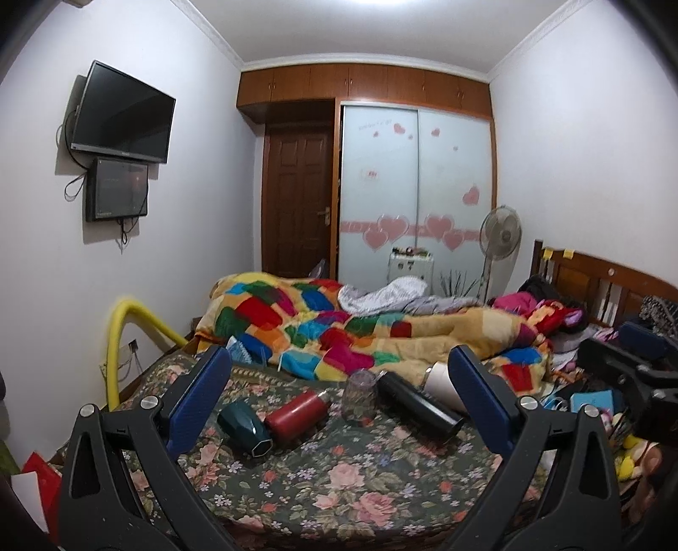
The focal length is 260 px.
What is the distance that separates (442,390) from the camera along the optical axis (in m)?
0.44

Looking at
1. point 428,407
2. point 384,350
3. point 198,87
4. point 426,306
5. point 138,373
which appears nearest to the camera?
point 428,407

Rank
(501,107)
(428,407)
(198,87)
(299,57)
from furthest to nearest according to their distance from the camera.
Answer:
1. (299,57)
2. (501,107)
3. (198,87)
4. (428,407)

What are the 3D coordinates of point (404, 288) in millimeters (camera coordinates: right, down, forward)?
(309, 73, 1231)

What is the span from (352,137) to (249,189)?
134.8 centimetres

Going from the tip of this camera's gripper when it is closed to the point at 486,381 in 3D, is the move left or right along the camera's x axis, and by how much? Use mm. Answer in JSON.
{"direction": "right", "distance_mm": 55}

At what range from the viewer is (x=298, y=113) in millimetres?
2460

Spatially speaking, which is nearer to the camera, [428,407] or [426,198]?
[428,407]

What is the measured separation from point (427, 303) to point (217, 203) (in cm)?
195.6

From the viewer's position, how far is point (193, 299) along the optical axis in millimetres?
1800

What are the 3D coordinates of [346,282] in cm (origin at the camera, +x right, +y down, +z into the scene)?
(6.2, 8.6, 245.8)

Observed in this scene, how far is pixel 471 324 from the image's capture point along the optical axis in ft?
2.69

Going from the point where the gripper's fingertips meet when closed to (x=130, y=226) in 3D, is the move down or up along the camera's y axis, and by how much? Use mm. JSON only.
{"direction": "up", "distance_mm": 289}

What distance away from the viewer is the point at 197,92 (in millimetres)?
1421

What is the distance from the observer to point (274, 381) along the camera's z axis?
68.5 cm

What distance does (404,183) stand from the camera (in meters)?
2.23

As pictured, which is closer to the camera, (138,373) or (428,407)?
(428,407)

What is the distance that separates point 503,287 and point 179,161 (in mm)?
2826

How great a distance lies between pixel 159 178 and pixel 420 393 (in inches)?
68.47

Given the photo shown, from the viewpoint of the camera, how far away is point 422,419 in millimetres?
391

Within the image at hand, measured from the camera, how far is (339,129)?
2.13 meters

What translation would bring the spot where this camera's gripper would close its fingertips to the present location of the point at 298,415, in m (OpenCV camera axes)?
(-0.073, 0.211, 0.270)

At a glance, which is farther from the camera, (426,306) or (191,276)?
(191,276)

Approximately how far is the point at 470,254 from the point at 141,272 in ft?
8.67

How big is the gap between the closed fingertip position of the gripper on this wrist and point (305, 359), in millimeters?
715

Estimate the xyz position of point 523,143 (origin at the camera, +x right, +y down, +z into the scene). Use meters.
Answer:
(1.512, -1.070, 1.565)

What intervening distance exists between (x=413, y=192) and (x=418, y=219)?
25.4cm
